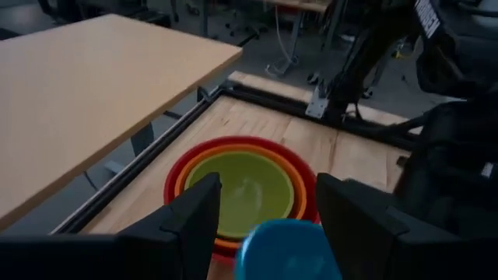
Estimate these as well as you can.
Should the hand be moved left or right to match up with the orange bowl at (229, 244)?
Looks like left.
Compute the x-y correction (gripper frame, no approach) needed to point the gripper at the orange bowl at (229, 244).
Move 4.1 cm to the left and 20.0 cm down.
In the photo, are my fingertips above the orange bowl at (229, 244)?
Yes.
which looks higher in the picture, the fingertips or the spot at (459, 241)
In the picture, the fingertips appear higher than the spot at (459, 241).
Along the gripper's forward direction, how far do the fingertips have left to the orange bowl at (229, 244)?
About 18.6 cm along the axis.
